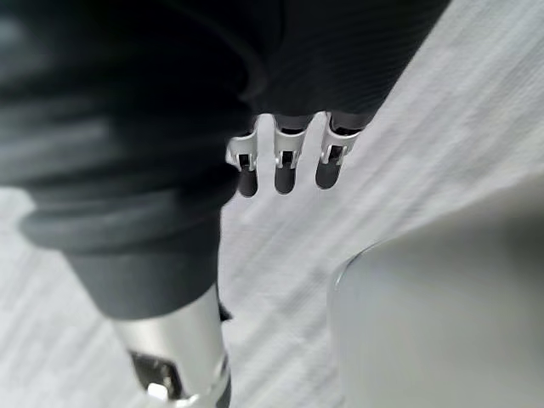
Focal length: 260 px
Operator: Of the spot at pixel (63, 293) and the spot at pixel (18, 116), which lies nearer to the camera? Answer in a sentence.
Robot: From the camera's viewpoint, the closer of the spot at pixel (63, 293) and the spot at pixel (18, 116) is the spot at pixel (18, 116).
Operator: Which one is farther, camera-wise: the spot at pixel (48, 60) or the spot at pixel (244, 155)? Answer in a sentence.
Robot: Between the spot at pixel (48, 60) and the spot at pixel (244, 155), the more distant from the lens is the spot at pixel (244, 155).
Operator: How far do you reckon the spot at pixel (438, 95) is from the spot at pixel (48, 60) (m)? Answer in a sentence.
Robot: Measured in 3D, the distance from the spot at pixel (438, 95) to the spot at pixel (48, 60) is 0.692 m.
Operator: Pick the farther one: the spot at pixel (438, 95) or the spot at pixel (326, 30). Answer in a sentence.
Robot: Between the spot at pixel (438, 95) and the spot at pixel (326, 30), the object deeper in the scene is the spot at pixel (438, 95).
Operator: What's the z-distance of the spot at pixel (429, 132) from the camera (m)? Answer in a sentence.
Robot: The distance between the lens and the spot at pixel (429, 132) is 0.551 m.
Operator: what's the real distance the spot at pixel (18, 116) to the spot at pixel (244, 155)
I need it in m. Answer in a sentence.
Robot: The estimated distance from the spot at pixel (244, 155) to the spot at pixel (18, 116) is 0.111 m.
